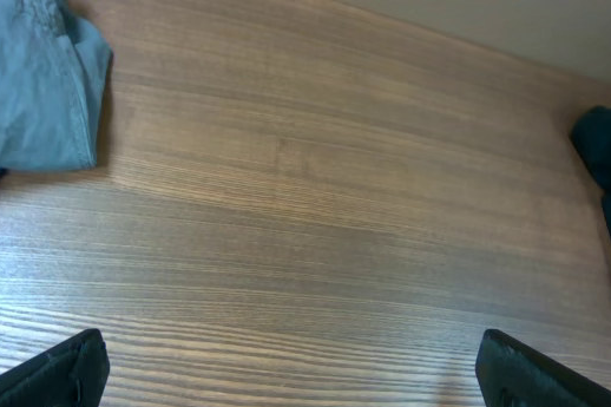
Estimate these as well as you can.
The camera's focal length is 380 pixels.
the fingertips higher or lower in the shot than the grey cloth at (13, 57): lower
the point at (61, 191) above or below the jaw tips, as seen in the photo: above
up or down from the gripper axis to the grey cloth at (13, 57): up
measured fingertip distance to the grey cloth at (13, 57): 36.4 centimetres
